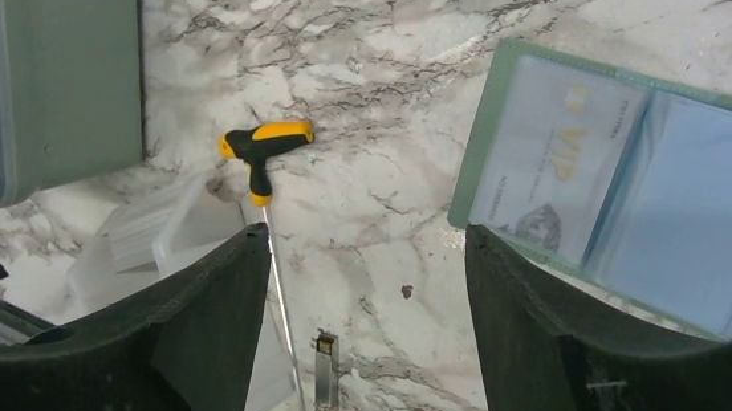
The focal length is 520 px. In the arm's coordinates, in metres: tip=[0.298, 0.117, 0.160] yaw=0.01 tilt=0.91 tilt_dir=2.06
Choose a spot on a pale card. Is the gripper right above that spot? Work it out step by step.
Pale card: at (553, 155)
Going straight down, the gripper lands at: (516, 182)
Error right in the image: about 0.019 m
Error up in the image: about 0.015 m
Image right, in the arm's axes = (cos(yaw), sin(yaw)) = (cos(0.01), sin(0.01)) = (1.000, 0.010)
Image up, in the arm's axes = (-sin(yaw), cos(yaw)) = (-0.010, 1.000)
Move = error right * image right + error up * image up = 0.019 * (1.000, 0.010) + 0.015 * (-0.010, 1.000) = (0.019, 0.015) m
Target = tip + move = (0.298, 0.117) + (0.019, 0.015) = (0.317, 0.132) m
Distance to move = sqrt(0.019^2 + 0.015^2) = 0.024 m
Lined up (within 0.02 m)? 0.024 >= 0.02, so no
